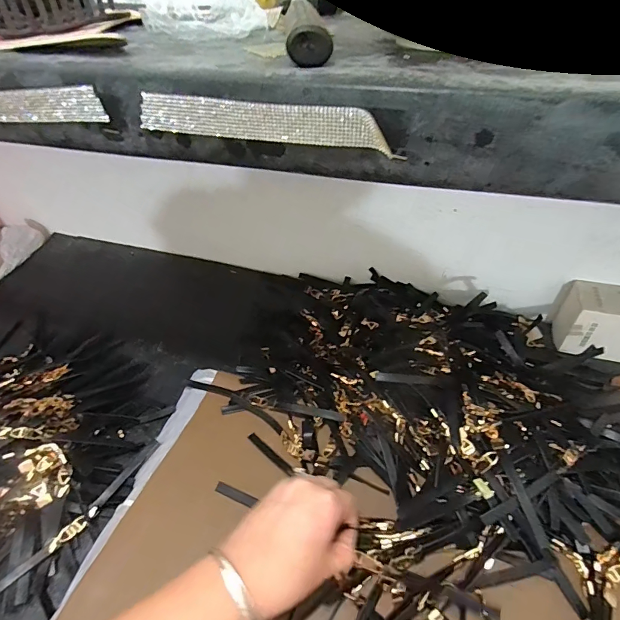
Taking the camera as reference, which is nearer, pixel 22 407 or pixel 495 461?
pixel 495 461

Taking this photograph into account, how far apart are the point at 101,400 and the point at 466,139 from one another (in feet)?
1.620

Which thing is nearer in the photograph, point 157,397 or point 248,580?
point 248,580

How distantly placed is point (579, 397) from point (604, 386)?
34mm

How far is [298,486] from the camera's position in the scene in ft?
1.024

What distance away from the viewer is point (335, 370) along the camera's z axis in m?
0.519

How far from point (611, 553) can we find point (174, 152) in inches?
19.34

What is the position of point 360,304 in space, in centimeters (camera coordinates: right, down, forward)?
(7.4, -0.8, 59.1)

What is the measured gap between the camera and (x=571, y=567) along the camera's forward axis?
35.7 centimetres

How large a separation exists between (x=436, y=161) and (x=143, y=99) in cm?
17.1

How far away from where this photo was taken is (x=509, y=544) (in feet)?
1.176

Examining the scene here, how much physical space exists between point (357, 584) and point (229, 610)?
14.3 cm

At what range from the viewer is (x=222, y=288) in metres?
0.834

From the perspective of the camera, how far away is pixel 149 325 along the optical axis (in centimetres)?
73.9

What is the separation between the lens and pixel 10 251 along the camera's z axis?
73.2cm

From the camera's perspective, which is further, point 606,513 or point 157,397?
point 157,397

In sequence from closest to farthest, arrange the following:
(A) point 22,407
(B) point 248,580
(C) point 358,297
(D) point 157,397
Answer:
(B) point 248,580 → (A) point 22,407 → (D) point 157,397 → (C) point 358,297

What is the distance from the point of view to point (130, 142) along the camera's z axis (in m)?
0.259

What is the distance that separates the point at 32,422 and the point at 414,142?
0.486 metres

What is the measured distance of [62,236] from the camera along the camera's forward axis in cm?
80.2

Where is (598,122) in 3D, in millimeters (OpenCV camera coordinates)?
(130, -84, 181)

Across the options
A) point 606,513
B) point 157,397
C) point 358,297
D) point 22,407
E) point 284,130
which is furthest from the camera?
point 358,297

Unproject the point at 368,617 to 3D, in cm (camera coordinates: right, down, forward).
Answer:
(4.9, 25.7, 33.6)
